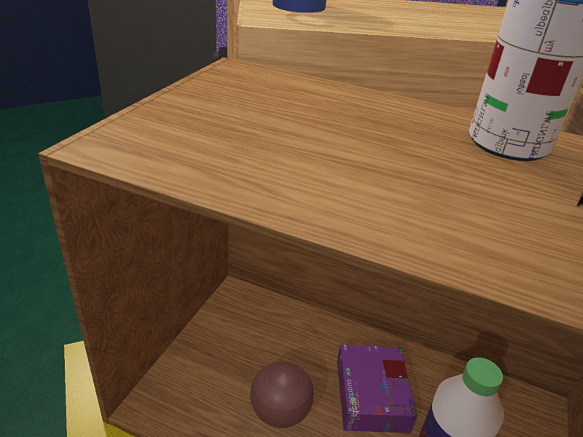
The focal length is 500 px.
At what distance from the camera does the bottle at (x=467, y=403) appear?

Approx. 42.9 cm

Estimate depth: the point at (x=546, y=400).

Approx. 58.6 cm

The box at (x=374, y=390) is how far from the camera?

Approx. 54.2 cm

